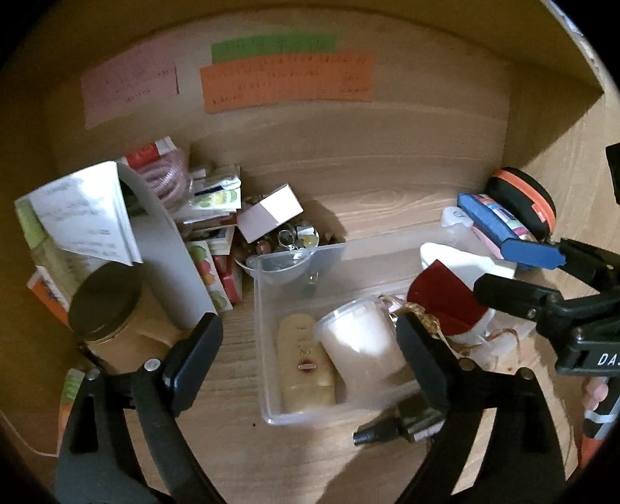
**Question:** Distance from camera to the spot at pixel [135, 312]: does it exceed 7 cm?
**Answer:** Yes

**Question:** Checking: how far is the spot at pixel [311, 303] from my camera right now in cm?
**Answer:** 28.5 cm, roughly.

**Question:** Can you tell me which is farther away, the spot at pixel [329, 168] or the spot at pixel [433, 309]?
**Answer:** My answer is the spot at pixel [329, 168].

